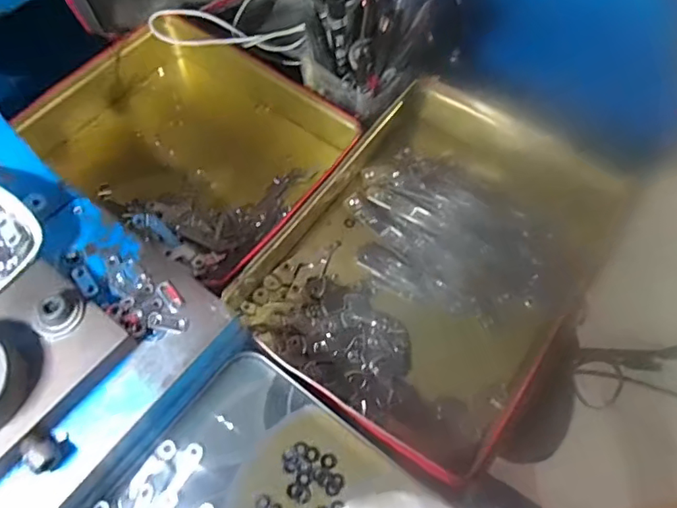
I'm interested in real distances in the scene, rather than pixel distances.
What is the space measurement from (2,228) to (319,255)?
242mm

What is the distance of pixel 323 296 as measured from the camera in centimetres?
44.7

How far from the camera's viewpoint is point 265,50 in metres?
0.537

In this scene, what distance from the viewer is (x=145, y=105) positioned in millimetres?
541

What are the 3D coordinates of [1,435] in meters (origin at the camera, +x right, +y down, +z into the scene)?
(-0.184, 0.099, 0.281)

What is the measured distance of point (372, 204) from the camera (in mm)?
496

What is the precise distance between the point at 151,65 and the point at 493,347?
0.461 meters

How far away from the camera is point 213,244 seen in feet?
1.503

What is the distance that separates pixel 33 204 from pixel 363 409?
0.281m

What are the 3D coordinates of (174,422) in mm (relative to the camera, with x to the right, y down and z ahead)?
(-109, 112, 343)

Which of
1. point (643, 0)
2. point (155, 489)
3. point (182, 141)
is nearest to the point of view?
point (155, 489)

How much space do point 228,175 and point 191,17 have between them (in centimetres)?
18.2

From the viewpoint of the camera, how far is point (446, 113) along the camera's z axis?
52.0 centimetres

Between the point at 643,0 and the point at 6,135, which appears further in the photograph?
the point at 643,0

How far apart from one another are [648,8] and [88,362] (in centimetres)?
225.1

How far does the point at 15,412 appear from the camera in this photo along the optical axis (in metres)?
0.284

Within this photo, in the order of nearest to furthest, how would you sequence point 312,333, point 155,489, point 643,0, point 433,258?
point 155,489 → point 312,333 → point 433,258 → point 643,0

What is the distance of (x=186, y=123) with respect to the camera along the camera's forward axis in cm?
53.1

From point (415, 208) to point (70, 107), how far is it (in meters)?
0.363

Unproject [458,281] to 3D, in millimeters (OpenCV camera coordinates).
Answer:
(108, 25, 461)

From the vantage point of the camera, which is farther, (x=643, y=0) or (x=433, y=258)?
(x=643, y=0)

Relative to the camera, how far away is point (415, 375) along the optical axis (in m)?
0.420

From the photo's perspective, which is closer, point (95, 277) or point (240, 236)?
point (95, 277)
